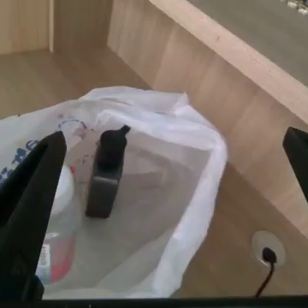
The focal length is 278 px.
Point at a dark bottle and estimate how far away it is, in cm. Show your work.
Position in the image: (105, 175)
Endpoints: (92, 168), (122, 174)
Size in the image = √((122 - 92)² + (174 - 168)²) = 31 px
True size ≈ 3.5 cm
Distance = focal length · true size / size in the image = 278 · 3.5 / 31 = 31.4 cm
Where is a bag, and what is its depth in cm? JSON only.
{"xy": [178, 137], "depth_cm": 33.4}
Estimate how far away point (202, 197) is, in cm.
30.6
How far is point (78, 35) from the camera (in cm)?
63.3
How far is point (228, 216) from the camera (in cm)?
44.7
